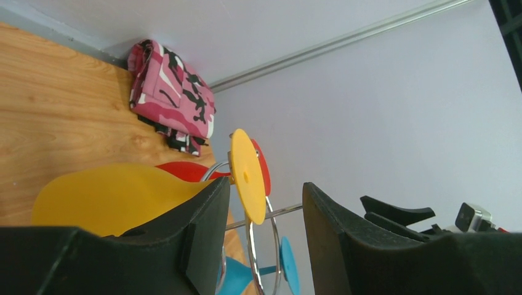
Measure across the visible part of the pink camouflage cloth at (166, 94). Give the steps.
Real size ≈ 24.8 cm
Opposite edges: (129, 58), (210, 135)
Apparent size = √((210 - 129)² + (135 - 58)²) = 112 px
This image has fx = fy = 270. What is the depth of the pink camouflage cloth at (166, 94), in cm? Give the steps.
Depth = focal length · real size / apparent size = 270 · 24.8 / 112 = 59.8 cm
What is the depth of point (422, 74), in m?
0.808
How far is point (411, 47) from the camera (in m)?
0.811
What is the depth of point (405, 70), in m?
0.816
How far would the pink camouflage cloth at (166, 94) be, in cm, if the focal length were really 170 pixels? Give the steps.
Depth = focal length · real size / apparent size = 170 · 24.8 / 112 = 37.6 cm
